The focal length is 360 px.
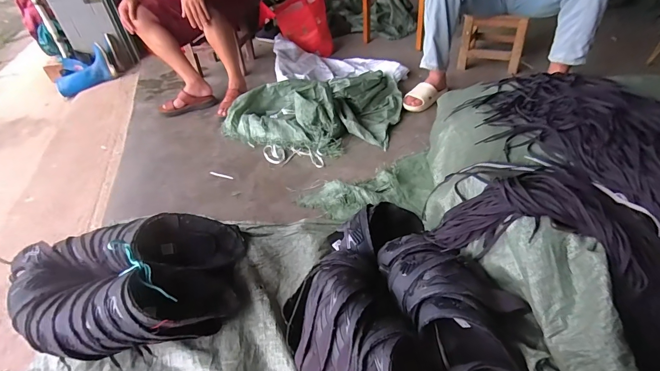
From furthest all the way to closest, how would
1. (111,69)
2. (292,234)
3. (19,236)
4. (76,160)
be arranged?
1. (111,69)
2. (76,160)
3. (19,236)
4. (292,234)

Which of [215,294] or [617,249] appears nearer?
[617,249]

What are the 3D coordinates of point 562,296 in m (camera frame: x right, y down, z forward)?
(0.403, 0.193, 0.619)

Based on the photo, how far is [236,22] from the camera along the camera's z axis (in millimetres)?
2283

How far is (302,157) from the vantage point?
1419mm

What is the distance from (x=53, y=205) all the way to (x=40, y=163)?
47.6 centimetres

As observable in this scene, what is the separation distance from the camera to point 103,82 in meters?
2.30

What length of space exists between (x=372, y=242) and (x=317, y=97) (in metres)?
0.73

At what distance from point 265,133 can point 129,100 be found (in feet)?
3.50

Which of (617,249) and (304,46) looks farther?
(304,46)

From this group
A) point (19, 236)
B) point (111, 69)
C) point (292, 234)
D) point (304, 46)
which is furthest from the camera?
point (111, 69)

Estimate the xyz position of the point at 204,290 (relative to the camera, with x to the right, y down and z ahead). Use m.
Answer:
(-0.307, 0.257, 0.875)

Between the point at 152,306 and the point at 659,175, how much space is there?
40.43 inches

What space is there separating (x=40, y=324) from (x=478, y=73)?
2.04m

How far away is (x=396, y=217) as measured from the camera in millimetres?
994

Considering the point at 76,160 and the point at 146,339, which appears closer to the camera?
the point at 146,339

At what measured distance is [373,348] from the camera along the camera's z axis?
2.150 feet

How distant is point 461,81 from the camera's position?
196.5 centimetres

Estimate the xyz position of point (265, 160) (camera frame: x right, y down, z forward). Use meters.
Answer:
(-0.254, -0.098, 1.411)

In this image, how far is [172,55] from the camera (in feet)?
5.72

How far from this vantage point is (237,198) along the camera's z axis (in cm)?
125.4

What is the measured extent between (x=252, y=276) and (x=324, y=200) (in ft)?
1.14

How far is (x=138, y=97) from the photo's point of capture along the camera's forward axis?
2.02m
